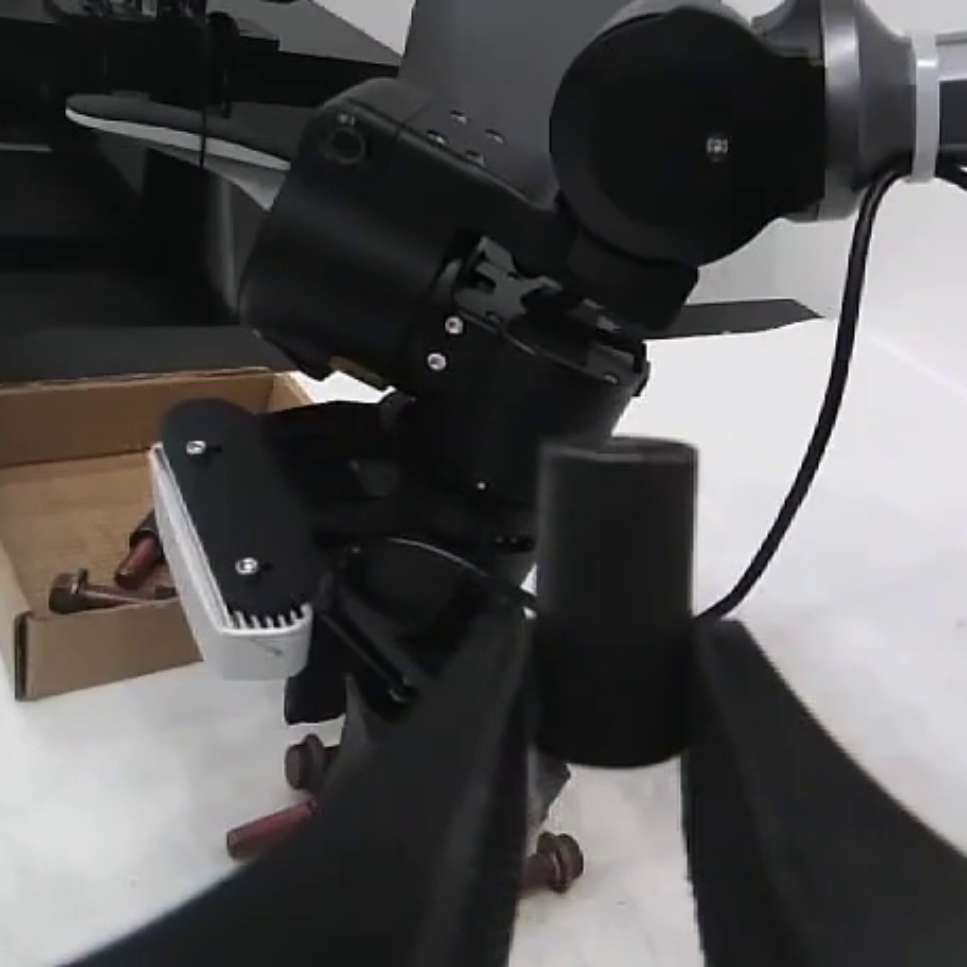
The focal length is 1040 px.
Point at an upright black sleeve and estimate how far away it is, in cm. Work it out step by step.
Pixel: (618, 565)
Edge pixels: (611, 768), (618, 438)
Size in pixels = √((618 - 611)² + (768 - 438)²) = 330 px
Real size ≈ 3.5 cm
Distance = focal length · real size / size in pixels = 1040 · 3.5 / 330 = 11.0 cm
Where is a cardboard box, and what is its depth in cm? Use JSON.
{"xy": [3, 427], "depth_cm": 47.1}
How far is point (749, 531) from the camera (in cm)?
61.2
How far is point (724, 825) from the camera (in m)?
0.091
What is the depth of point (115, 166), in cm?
250.6
